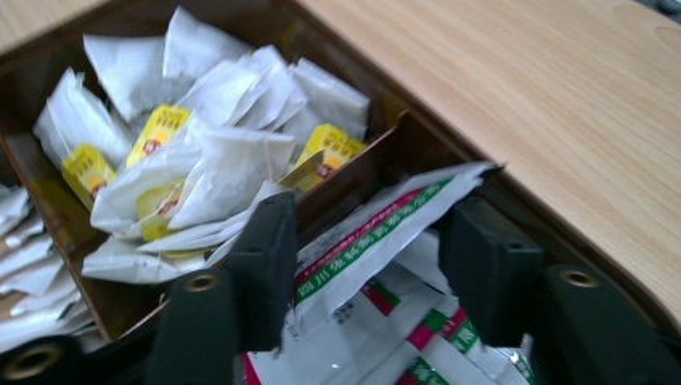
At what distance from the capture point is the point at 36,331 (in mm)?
112

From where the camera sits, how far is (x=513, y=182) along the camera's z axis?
11.3 centimetres

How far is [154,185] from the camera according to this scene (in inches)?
5.00

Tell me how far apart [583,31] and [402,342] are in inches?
9.23

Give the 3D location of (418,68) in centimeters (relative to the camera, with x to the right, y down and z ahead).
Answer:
(4.8, -7.7, 21.5)

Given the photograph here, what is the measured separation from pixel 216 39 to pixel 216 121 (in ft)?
0.216

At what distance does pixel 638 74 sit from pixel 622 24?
4.1cm

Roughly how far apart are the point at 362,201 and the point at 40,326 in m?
0.125

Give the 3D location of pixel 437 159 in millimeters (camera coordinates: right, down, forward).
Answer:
(37, -12, 133)

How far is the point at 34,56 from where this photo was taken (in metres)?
0.145

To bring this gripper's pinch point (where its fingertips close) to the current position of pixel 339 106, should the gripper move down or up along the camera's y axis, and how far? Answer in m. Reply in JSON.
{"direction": "up", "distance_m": 0.043}

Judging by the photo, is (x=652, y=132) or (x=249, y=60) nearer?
(x=249, y=60)

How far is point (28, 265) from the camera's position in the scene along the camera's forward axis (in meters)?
0.127

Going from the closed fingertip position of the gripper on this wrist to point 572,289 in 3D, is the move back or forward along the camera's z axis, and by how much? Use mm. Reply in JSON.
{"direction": "back", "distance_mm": 52}

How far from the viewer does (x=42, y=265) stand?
12.9 centimetres

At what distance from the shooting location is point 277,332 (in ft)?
0.240

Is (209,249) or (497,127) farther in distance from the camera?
(497,127)

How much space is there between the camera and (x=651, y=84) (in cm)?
20.4

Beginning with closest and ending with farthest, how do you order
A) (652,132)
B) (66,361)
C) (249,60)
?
(66,361) < (249,60) < (652,132)

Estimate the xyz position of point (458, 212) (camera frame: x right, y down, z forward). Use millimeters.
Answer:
(28, 5, 83)

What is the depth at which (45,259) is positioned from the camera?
0.131m

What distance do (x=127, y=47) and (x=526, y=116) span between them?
0.684 feet

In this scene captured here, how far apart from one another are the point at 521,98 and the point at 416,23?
8.4cm

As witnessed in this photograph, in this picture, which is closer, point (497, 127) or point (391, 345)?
point (391, 345)

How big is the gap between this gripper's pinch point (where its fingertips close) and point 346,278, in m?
0.022

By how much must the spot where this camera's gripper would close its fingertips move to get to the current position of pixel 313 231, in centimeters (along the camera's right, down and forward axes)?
(-1.9, 1.0, 3.1)

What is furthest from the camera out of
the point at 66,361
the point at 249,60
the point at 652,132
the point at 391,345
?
the point at 652,132
